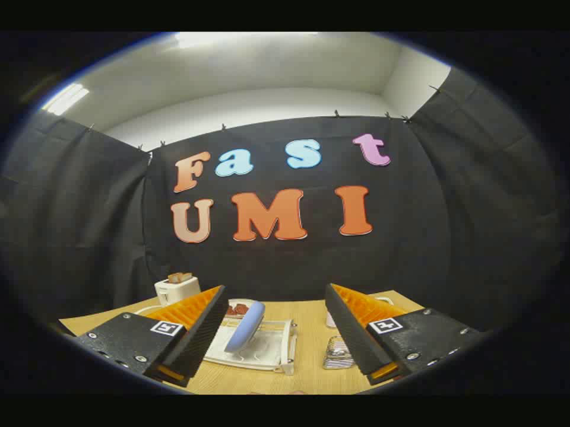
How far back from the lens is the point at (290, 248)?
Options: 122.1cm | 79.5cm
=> 79.5cm
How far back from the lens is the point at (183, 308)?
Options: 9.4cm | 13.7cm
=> 9.4cm
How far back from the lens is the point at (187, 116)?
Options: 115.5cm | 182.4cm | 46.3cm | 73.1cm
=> 115.5cm
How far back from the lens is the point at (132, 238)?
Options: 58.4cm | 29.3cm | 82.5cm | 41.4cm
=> 82.5cm
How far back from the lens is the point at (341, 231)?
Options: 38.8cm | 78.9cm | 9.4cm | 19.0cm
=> 78.9cm
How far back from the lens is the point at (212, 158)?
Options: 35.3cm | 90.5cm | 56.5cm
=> 90.5cm
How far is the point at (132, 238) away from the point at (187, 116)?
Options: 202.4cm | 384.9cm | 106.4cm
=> 106.4cm
